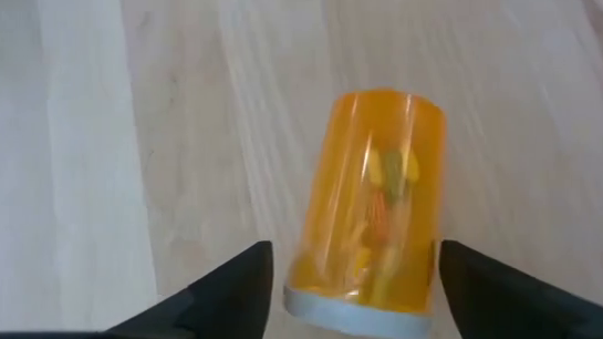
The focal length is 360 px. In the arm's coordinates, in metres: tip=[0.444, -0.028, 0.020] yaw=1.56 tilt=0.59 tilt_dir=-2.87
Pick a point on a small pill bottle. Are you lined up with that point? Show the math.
Small pill bottle: pixel (361, 271)
Spot straight below the gripper: (359, 258)
Gap right in the image ≈ 0.002 m
Gap up in the image ≈ -0.004 m
Image right, in the arm's axes = (cos(yaw), sin(yaw)) = (cos(1.56), sin(1.56)) = (0.011, 1.000)
Image up, in the arm's axes = (-sin(yaw), cos(yaw)) = (-1.000, 0.011)
Move = gap right * image right + gap up * image up = 0.002 * (0.011, 1.000) + (-0.004) * (-1.000, 0.011) = (0.004, 0.002) m
Target = tip + move = (0.444, -0.028) + (0.004, 0.002) = (0.448, -0.026) m
Length of the move = sqrt(0.004^2 + 0.002^2) = 0.004 m
Lined up (within 0.02 m)? 0.004 < 0.02, so yes
